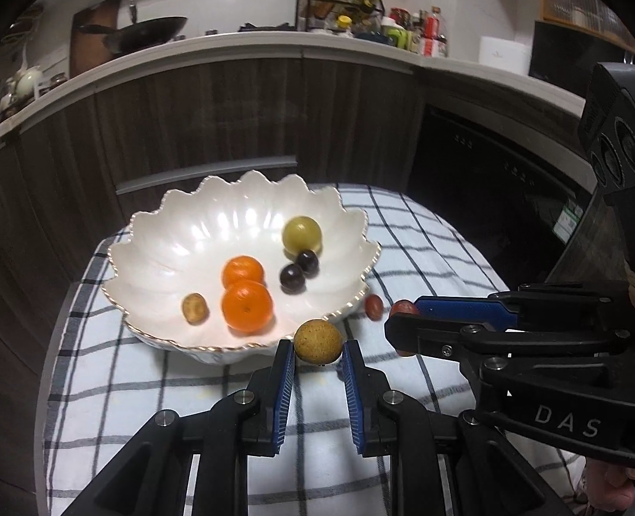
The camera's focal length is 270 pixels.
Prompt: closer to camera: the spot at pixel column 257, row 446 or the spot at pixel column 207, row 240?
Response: spot at pixel column 257, row 446

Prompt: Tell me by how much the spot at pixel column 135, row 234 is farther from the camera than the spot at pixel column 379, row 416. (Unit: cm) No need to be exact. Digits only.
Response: 19

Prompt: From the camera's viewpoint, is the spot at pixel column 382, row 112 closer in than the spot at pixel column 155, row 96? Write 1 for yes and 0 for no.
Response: 0

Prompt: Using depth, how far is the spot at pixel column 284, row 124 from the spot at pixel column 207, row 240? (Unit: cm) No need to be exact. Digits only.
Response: 51

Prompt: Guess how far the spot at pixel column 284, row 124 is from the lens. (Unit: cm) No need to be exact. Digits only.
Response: 69

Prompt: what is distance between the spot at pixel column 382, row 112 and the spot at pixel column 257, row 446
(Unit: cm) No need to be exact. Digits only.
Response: 88

